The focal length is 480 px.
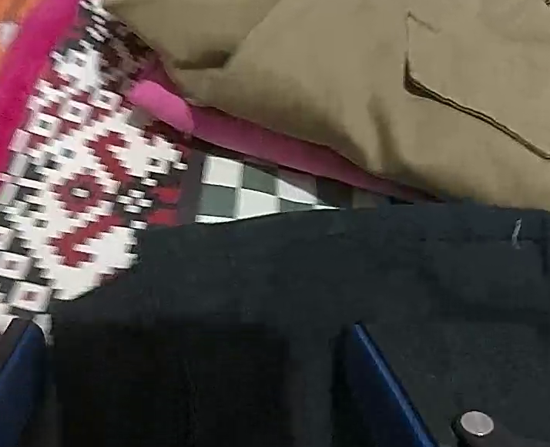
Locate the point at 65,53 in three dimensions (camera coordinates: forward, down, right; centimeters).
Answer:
(17.8, -7.3, -8.8)

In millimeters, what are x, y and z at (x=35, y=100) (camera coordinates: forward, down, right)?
(165, -49, -93)

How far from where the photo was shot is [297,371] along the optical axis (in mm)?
115

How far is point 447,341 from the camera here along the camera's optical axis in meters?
0.126

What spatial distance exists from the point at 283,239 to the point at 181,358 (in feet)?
0.138

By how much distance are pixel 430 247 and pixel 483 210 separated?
26mm

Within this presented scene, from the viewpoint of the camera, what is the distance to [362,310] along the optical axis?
0.125 meters

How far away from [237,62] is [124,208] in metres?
0.062

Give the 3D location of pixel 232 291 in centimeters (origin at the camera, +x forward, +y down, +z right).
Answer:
(12.1, 1.8, -1.1)

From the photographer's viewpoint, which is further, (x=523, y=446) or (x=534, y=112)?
(x=534, y=112)

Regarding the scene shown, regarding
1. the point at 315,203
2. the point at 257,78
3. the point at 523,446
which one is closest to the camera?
the point at 523,446

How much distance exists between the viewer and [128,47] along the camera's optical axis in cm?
18.9

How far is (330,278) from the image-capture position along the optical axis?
0.127 meters

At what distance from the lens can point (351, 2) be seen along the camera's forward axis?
149mm

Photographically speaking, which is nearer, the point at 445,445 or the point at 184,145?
the point at 445,445

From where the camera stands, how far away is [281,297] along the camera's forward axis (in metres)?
0.123

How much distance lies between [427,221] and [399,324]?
3.2 cm

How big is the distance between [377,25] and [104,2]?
0.312 feet

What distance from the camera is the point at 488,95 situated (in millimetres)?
158

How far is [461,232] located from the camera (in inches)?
5.43

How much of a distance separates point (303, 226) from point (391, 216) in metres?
0.027

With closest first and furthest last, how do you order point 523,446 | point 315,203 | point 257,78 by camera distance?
point 523,446 → point 257,78 → point 315,203
